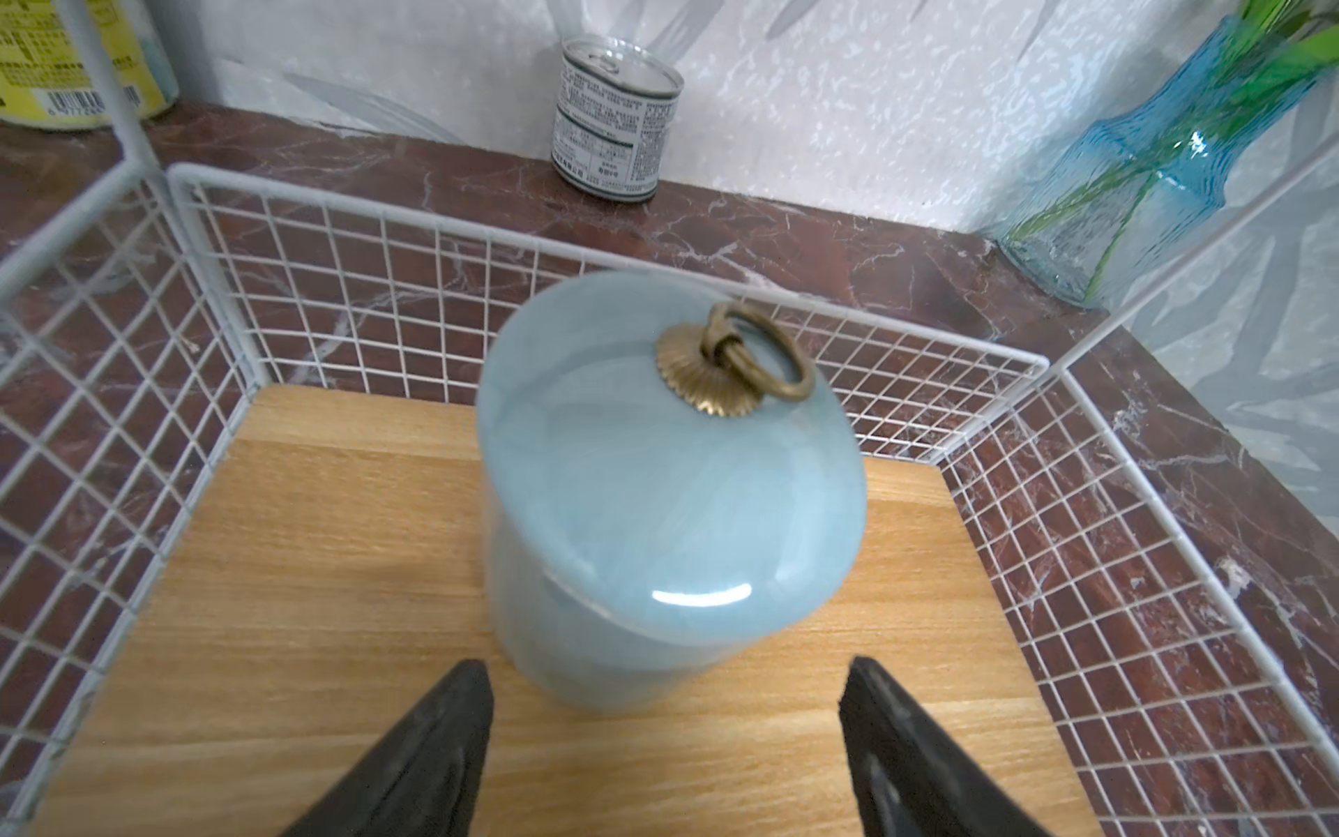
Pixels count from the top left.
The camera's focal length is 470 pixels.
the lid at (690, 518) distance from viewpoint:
3 inches.
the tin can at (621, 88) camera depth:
10 inches.
